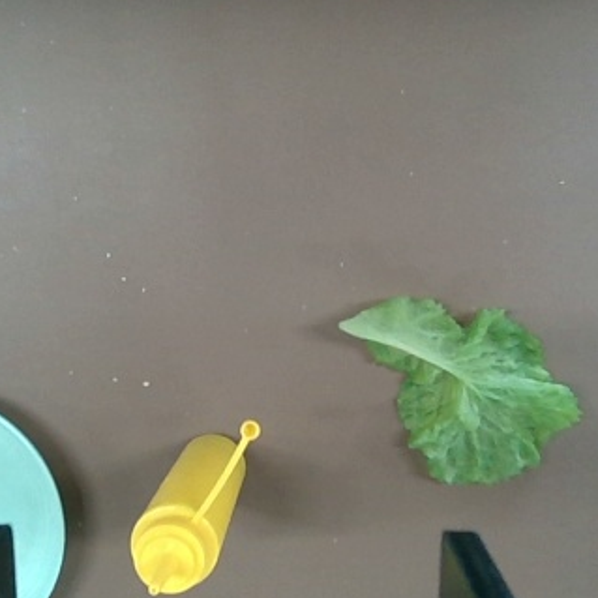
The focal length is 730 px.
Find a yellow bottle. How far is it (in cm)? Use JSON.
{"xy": [179, 533], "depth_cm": 37.5}
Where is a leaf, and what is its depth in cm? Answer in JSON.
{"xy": [484, 405], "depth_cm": 49.1}
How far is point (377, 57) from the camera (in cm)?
49.5
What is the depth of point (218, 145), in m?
0.506
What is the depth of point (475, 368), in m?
0.489
